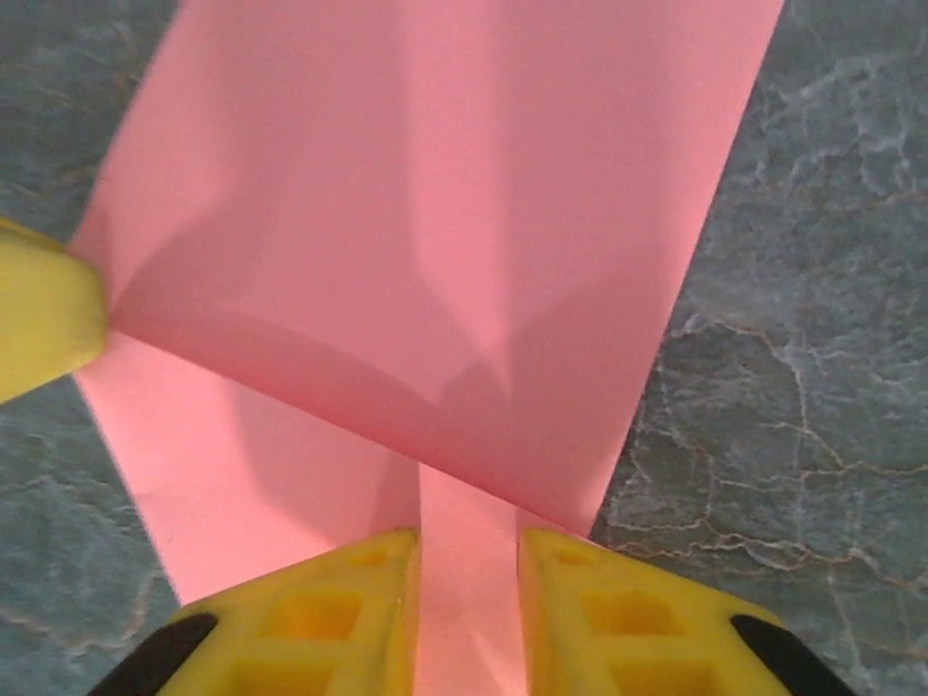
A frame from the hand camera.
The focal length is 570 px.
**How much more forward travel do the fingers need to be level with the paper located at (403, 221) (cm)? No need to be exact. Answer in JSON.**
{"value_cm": 4}

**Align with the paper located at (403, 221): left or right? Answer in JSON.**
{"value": "left"}

